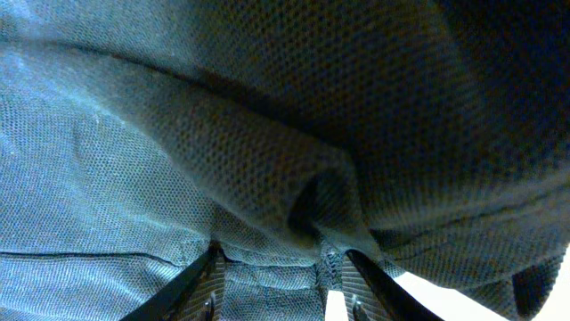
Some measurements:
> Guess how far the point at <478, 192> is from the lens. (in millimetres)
The depth is 59 millimetres.
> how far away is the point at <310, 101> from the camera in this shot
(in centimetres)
Approximately 6 centimetres.
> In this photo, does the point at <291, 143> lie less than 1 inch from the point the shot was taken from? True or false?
False
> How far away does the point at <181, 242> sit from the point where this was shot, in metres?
It's 0.10 metres away.
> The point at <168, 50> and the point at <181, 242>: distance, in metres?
~0.06 metres
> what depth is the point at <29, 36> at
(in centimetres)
Around 7 centimetres.
